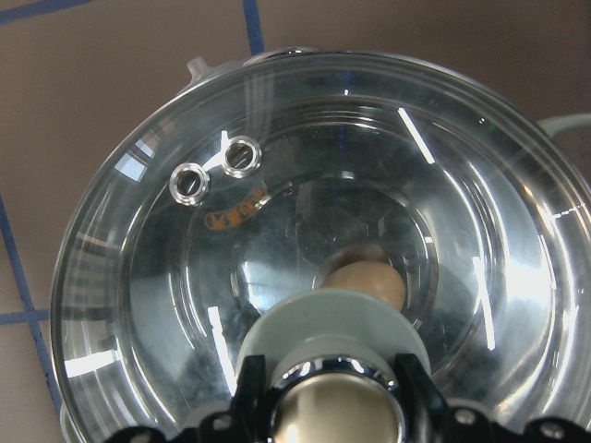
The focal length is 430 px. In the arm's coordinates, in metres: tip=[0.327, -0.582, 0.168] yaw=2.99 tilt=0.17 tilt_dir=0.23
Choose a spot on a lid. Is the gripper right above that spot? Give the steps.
Lid: at (485, 269)
Going straight down, the gripper lands at: (330, 378)
Offset right in the image ≈ 0.076 m
Offset up in the image ≈ 0.021 m
Image right, in the arm's axes = (cos(yaw), sin(yaw)) = (cos(2.99), sin(2.99)) = (-0.989, 0.151)
Image up, in the arm's axes = (-sin(yaw), cos(yaw)) = (-0.151, -0.989)
Move = offset right · image right + offset up · image up = 0.076 · (-0.989, 0.151) + 0.021 · (-0.151, -0.989) = (-0.078, -0.009) m
Goal = tip + move = (0.327, -0.582) + (-0.078, -0.009) = (0.249, -0.591) m
Distance to move = √((-0.078)² + (-0.009)²) = 0.079 m
Lined up (within 0.02 m)? 0.079 ≥ 0.02, so no
